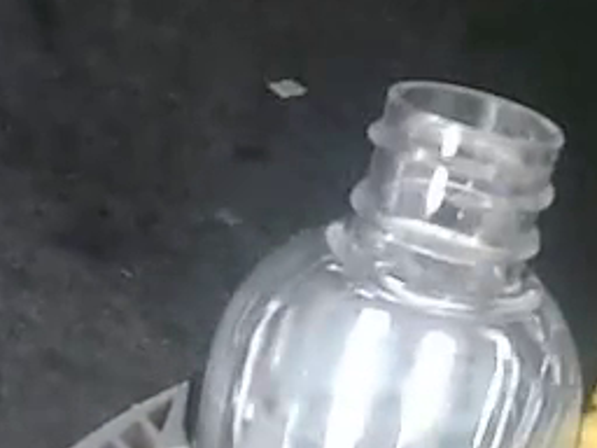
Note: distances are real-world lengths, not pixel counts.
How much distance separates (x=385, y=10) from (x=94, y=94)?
0.037m

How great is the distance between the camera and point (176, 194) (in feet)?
0.450

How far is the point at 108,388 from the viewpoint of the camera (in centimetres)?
14.9

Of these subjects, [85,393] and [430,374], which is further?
[85,393]

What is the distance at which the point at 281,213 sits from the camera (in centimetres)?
13.7

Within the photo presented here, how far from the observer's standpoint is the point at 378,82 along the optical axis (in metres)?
0.130

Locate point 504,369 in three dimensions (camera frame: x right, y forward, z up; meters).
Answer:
(0.022, 0.109, -0.015)

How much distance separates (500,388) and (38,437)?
0.074 metres

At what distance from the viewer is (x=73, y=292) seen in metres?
0.143

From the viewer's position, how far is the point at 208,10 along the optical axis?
0.420 feet

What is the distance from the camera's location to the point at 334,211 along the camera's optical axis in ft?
0.447

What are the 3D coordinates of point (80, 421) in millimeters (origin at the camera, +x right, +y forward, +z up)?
(-31, 151, -28)

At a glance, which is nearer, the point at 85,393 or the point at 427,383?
the point at 427,383

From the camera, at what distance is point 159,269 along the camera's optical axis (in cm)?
14.1

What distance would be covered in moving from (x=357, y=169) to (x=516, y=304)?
0.031 metres

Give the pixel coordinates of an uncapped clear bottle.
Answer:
(397,327)

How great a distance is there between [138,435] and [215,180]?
0.035 metres
